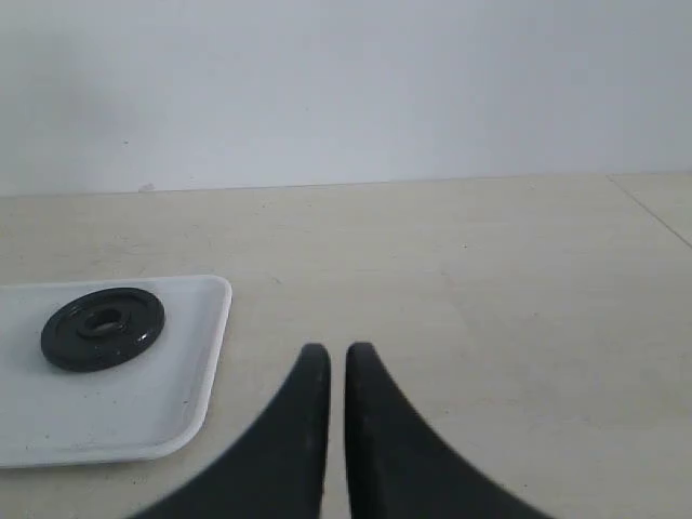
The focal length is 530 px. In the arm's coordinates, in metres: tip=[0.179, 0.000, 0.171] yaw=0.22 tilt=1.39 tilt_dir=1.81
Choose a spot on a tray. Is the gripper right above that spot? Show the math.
Tray: at (129, 415)
Going straight down, the gripper lands: below the picture
Offset right in the picture: about -0.152 m
Offset up in the picture: about 0.162 m
Picture right, in the arm's axes = (cos(yaw), sin(yaw)) = (cos(0.22), sin(0.22)) = (0.976, 0.218)
Picture up, in the arm's axes = (-sin(yaw), cos(yaw)) = (-0.218, 0.976)
Move = offset right * picture right + offset up * picture up = -0.152 * (0.976, 0.218) + 0.162 * (-0.218, 0.976) = (-0.184, 0.125) m
Goal = tip + move = (0.179, 0.000) + (-0.184, 0.125) = (-0.005, 0.125) m
Length of the move = sqrt((-0.184)^2 + 0.125^2) = 0.222 m
Lined up (within 0.02 m)? 0.222 >= 0.02, so no
